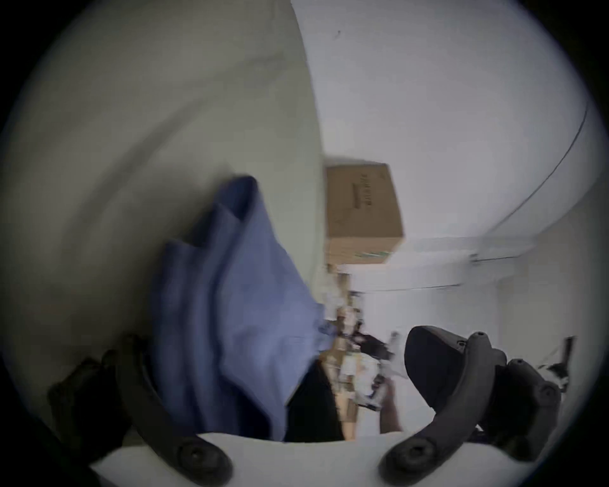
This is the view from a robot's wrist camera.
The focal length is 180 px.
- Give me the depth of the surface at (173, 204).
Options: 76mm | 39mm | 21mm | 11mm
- 76mm
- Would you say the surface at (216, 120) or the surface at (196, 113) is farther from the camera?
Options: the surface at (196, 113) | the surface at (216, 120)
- the surface at (216, 120)
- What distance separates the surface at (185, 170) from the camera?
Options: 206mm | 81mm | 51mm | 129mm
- 81mm
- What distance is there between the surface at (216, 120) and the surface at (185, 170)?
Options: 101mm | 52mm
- 52mm
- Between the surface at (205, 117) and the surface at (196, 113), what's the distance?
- 9mm
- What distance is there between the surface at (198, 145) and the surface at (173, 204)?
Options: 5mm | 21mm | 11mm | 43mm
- 43mm
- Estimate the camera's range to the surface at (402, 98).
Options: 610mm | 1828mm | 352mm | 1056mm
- 610mm
